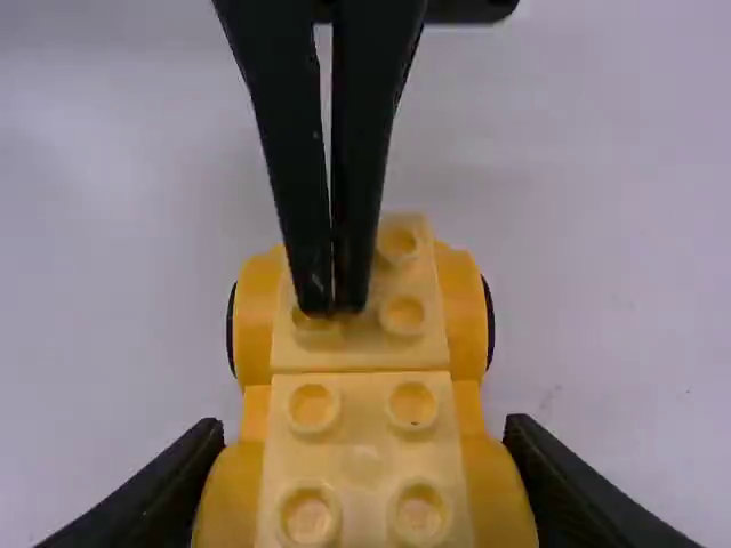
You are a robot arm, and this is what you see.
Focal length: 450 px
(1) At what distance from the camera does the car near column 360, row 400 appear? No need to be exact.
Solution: 3 inches
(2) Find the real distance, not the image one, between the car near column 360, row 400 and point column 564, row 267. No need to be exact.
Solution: 4 inches
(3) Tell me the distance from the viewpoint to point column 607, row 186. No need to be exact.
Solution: 7 inches
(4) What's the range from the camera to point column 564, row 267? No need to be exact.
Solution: 6 inches
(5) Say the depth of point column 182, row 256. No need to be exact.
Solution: 6 inches
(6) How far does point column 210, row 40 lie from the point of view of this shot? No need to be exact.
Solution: 9 inches
